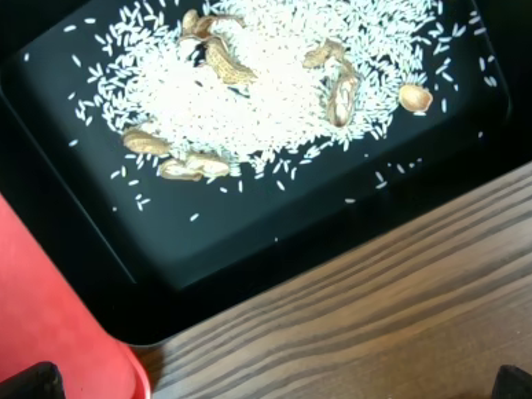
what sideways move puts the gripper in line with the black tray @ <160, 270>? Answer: 0.074 meters to the left
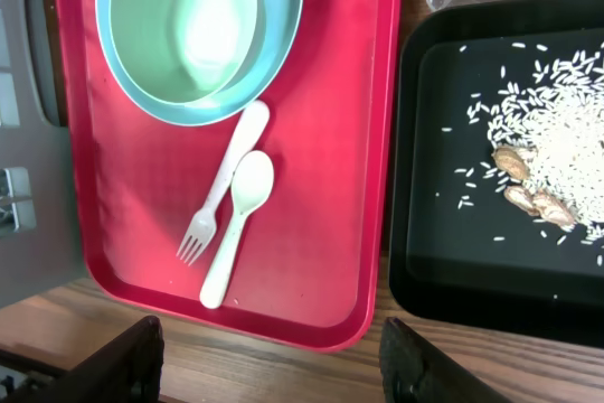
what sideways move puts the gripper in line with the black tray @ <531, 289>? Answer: 0.174 meters to the right
